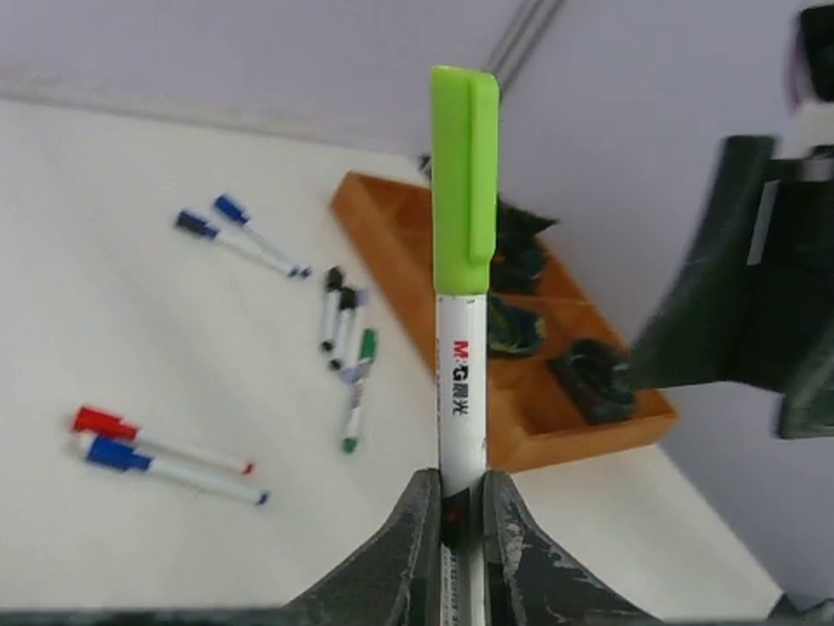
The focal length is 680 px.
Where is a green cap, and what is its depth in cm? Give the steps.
Pixel: (465, 94)
Endpoints: (464, 70), (464, 293)
Size in the image = 293 - 70 = 223 px
Actual size ≈ 3.9 cm
Depth = focal length · actual size / size in the image = 680 · 3.9 / 223 = 11.9 cm
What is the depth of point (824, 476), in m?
0.72
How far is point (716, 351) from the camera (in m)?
0.27
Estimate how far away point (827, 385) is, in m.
0.20
